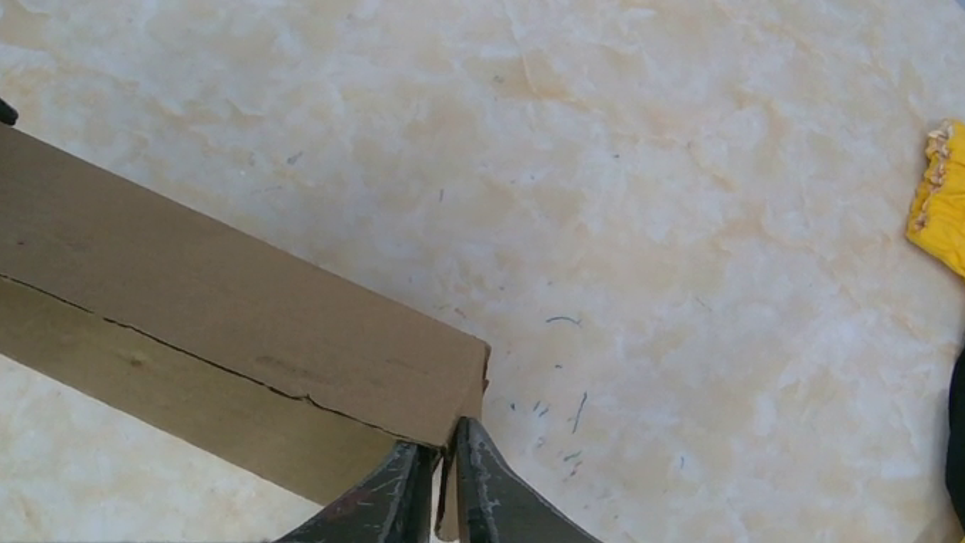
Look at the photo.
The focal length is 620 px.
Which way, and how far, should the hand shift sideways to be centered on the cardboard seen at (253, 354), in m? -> Left 0.046 metres.
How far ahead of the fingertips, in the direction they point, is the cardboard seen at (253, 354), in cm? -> 1.3 centimetres.
